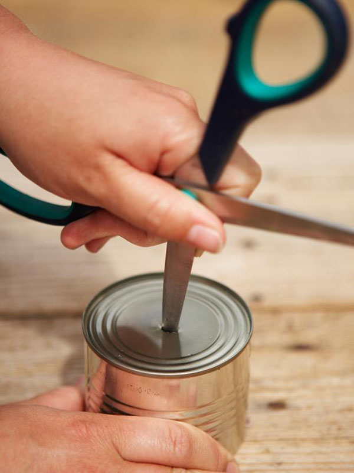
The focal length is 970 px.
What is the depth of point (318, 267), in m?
0.546
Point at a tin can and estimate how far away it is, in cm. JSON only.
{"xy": [167, 358], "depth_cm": 39.5}
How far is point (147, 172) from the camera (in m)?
0.361
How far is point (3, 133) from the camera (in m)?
0.377
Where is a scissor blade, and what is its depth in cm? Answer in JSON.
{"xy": [175, 283], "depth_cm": 39.8}
